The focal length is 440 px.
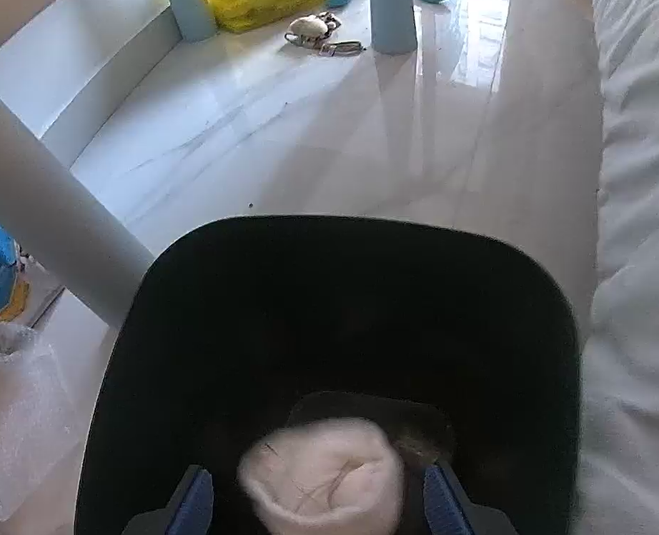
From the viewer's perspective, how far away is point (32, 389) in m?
0.499

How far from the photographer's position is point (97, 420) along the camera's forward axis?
181 mm

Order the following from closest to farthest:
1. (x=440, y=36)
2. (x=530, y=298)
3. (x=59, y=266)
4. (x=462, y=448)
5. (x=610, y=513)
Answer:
(x=610, y=513), (x=530, y=298), (x=59, y=266), (x=462, y=448), (x=440, y=36)

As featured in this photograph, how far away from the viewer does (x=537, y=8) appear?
82.7cm

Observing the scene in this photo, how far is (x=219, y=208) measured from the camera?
0.613 metres

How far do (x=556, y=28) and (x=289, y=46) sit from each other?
57.6 centimetres

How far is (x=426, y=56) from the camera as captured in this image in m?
0.738

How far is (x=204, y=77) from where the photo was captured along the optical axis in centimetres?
79.8

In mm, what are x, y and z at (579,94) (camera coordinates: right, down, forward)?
(439, -332, 654)

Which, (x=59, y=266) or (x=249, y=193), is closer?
(x=59, y=266)

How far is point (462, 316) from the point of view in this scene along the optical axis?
0.826ft

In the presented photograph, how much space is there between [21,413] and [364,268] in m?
0.549

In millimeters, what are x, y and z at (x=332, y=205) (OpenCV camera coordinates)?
(4, -83, 584)

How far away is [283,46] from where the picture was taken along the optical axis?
2.662ft

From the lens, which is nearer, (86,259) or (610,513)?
(610,513)

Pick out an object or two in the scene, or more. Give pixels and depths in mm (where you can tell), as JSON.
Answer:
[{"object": "pale rolled wad", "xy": [323, 506]}, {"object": "dark bin", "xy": [519, 274], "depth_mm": 198}]

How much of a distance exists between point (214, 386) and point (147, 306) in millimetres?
98

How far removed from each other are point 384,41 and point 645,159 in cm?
63.4
